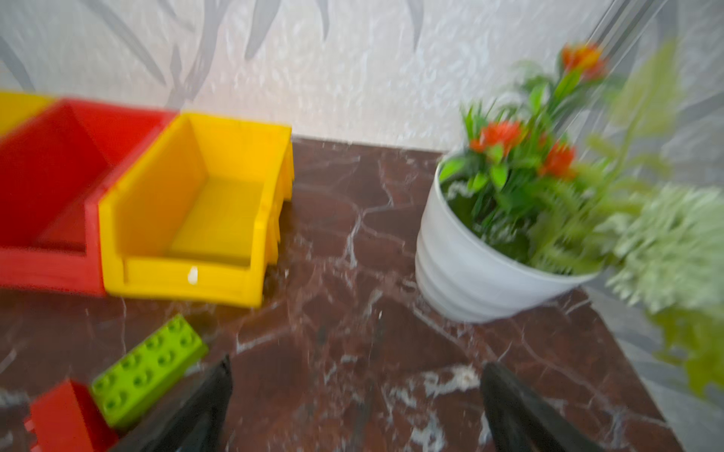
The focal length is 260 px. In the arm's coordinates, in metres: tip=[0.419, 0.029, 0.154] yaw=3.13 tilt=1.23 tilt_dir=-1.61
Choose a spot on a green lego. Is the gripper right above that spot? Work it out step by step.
Green lego: pixel (151, 369)
Going straight down, the gripper lands at: (338, 430)
Error right in the picture ~ -0.139 m
Error up in the picture ~ 0.028 m
Picture right, in the arm's axes = (cos(yaw), sin(yaw)) = (cos(3.13), sin(3.13)) = (-1.000, 0.012)
Picture up, in the arm's axes = (-sin(yaw), cos(yaw)) = (-0.012, -1.000)
Move = error right * picture right + error up * picture up = -0.139 * (-1.000, 0.012) + 0.028 * (-0.012, -1.000) = (0.139, -0.030) m
New position = tip + move = (0.419, 0.029) + (0.139, -0.030) = (0.558, -0.001) m
Length of the move = sqrt(0.139**2 + (-0.030)**2) = 0.142 m
Lined up (within 0.02 m)? 0.142 >= 0.02, so no
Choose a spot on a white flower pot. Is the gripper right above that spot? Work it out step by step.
White flower pot: pixel (470, 274)
Going straight down, the gripper lands at: (338, 430)
Error right in the picture ~ 0.087 m
Error up in the picture ~ 0.075 m
Picture right, in the arm's axes = (cos(yaw), sin(yaw)) = (cos(3.13), sin(3.13)) = (-1.000, 0.012)
Picture up, in the arm's axes = (-sin(yaw), cos(yaw)) = (-0.012, -1.000)
Move = error right * picture right + error up * picture up = 0.087 * (-1.000, 0.012) + 0.075 * (-0.012, -1.000) = (-0.088, -0.074) m
New position = tip + move = (0.419, 0.029) + (-0.088, -0.074) = (0.331, -0.045) m
Length of the move = sqrt((-0.088)**2 + (-0.074)**2) = 0.115 m
Lined up (within 0.02 m)? 0.115 >= 0.02, so no
